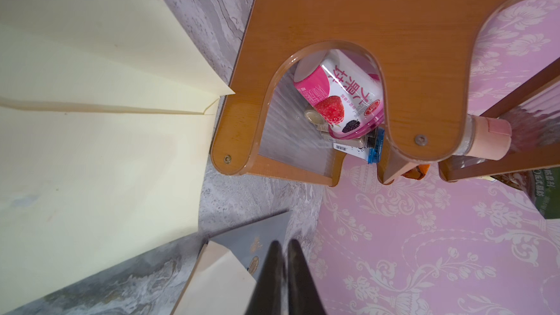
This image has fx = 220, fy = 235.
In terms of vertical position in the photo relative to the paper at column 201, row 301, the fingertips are further up.
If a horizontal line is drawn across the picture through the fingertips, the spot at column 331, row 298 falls below it.
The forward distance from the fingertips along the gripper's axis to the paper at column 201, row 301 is 5.0 cm.
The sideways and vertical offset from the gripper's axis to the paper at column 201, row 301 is 7.9 cm left and 14.1 cm down.
